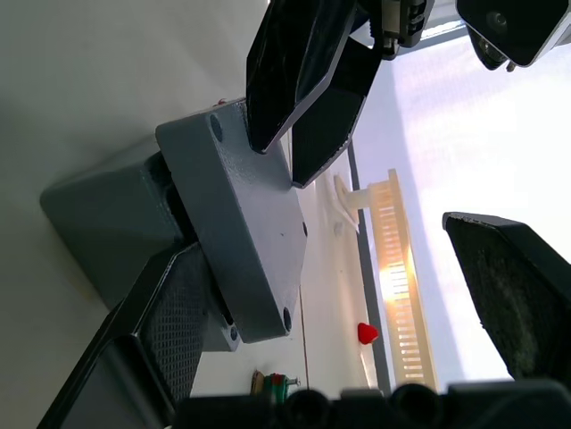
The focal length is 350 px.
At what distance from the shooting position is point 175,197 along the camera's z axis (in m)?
0.10

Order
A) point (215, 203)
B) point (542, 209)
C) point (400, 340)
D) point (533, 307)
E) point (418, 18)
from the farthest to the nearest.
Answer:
point (542, 209) → point (400, 340) → point (418, 18) → point (215, 203) → point (533, 307)

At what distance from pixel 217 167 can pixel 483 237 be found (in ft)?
0.21

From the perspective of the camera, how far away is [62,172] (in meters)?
0.11

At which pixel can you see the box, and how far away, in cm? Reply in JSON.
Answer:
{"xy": [108, 214], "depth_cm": 9.8}

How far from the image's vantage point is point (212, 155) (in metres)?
0.08

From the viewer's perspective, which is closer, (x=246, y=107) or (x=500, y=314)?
(x=500, y=314)

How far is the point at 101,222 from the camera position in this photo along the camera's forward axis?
100 millimetres

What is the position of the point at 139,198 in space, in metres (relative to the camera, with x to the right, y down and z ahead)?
(-0.039, -0.004, 0.094)

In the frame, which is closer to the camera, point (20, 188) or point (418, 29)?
point (20, 188)

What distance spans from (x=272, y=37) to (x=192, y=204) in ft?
0.16

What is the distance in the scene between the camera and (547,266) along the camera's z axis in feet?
0.21

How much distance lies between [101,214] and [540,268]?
0.346ft

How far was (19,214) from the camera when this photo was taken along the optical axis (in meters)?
0.10

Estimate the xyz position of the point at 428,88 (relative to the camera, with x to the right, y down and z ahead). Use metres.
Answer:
(0.370, -0.318, 0.895)

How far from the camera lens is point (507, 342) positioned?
0.07m

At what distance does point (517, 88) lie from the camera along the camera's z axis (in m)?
0.84

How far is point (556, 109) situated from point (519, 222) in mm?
963
